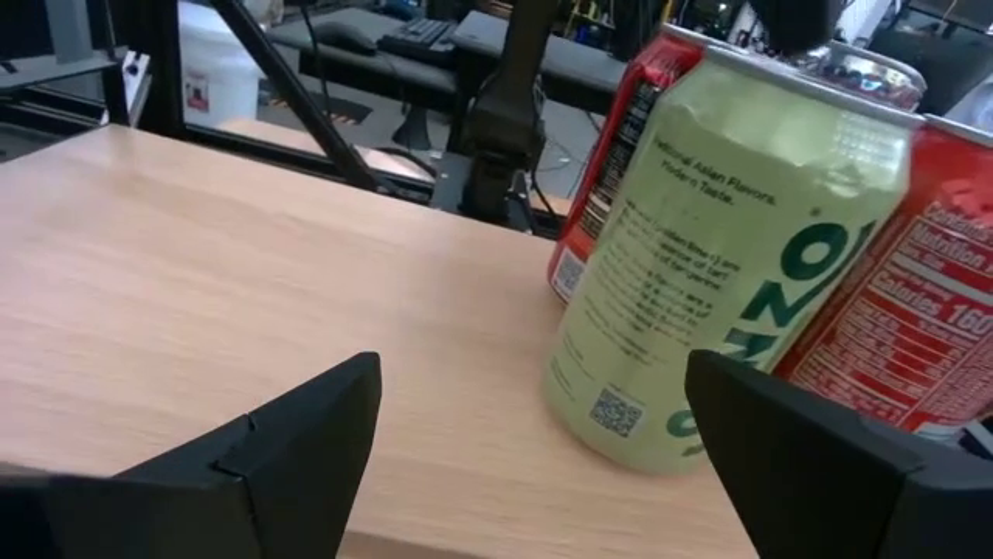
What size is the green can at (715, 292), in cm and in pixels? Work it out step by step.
Physical size ~ 12.5 cm
Opposite edges: (636, 469), (810, 81)
Size in pixels = sqrt((810 - 636)**2 + (469 - 81)**2) = 425 px
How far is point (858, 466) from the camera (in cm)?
6.3
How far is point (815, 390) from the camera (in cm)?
16.1
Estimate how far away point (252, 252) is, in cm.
21.4
